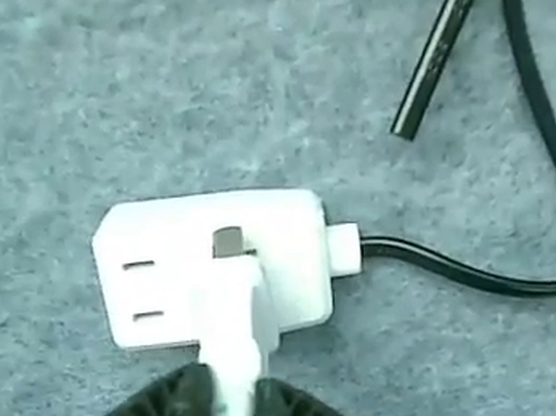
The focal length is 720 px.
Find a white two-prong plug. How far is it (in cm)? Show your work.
Location: (220, 270)
Endpoints: (94, 254), (277, 344)
Size in pixels = sqrt((277 - 94)^2 + (344 - 254)^2) = 204 px
True size: about 4.3 cm
Depth = focal length * true size / size in pixels = 720 * 4.3 / 204 = 15.2 cm
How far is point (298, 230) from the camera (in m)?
0.151
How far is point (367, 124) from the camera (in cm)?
15.7
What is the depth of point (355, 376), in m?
0.183
